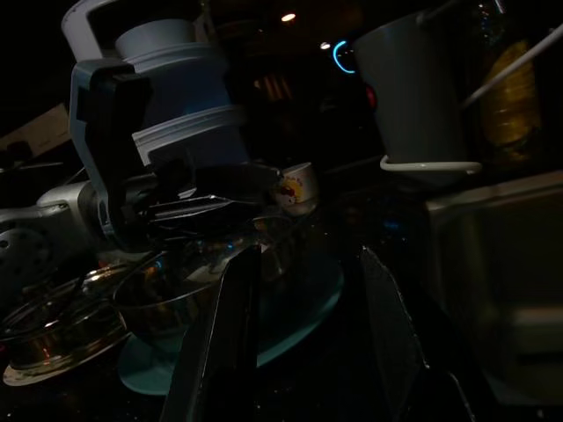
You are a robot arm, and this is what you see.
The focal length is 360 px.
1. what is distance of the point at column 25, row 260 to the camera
The distance from the camera to the point at column 25, row 260 is 265 mm.
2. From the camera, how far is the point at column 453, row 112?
The point at column 453, row 112 has a depth from the camera of 493 mm.
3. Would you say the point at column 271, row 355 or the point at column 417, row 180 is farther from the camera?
Between the point at column 271, row 355 and the point at column 417, row 180, the greater distance from the camera belongs to the point at column 417, row 180.
